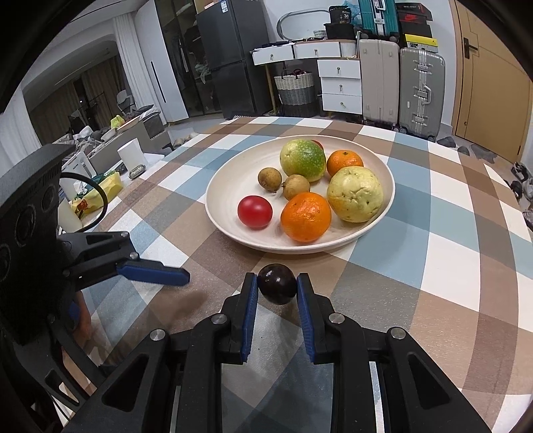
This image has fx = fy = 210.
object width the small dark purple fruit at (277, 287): 2 cm
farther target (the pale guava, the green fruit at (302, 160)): the green fruit
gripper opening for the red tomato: 3 cm
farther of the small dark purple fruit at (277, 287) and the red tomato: the red tomato
